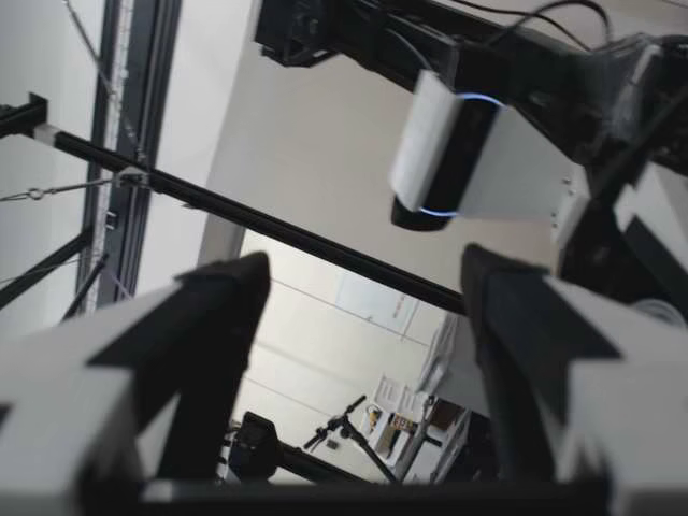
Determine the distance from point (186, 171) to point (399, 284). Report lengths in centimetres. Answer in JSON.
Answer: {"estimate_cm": 269.9}
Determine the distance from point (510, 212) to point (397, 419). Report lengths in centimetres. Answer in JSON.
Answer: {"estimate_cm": 361.5}
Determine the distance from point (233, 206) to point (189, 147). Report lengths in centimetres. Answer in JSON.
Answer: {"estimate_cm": 257.2}
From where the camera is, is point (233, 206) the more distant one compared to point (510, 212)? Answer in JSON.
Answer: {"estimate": true}
